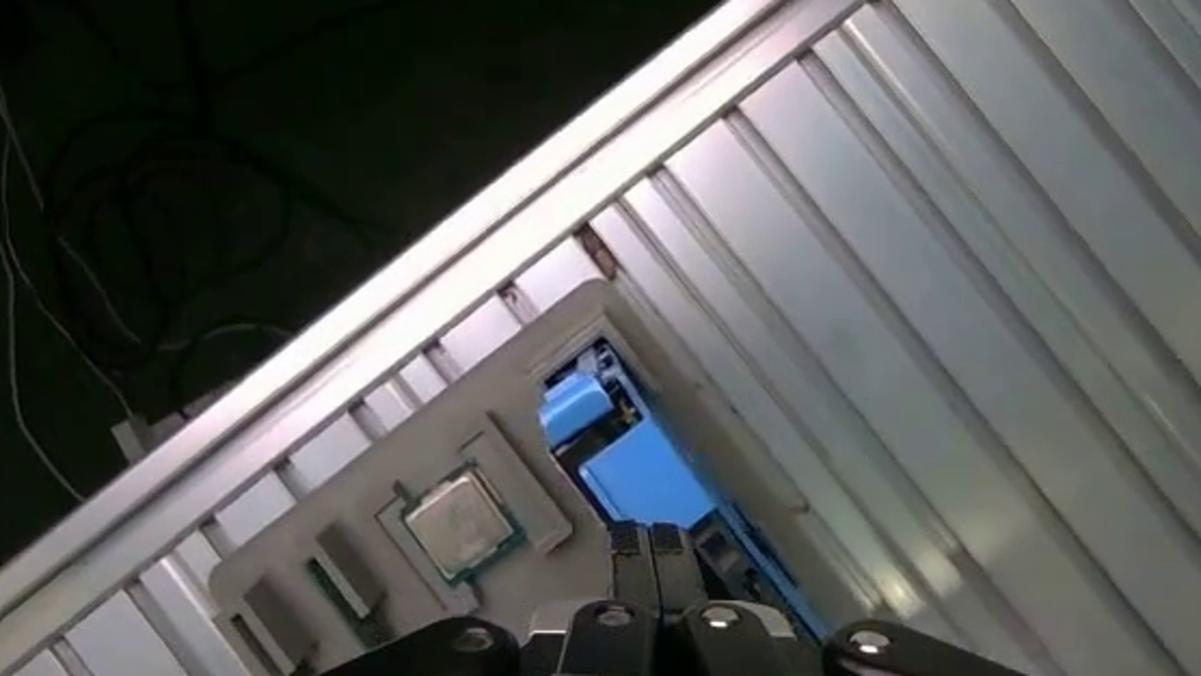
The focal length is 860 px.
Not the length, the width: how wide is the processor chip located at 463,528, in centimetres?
The width of the processor chip located at 463,528 is 3.4 centimetres.
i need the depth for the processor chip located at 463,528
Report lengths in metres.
The depth of the processor chip located at 463,528 is 0.333 metres.
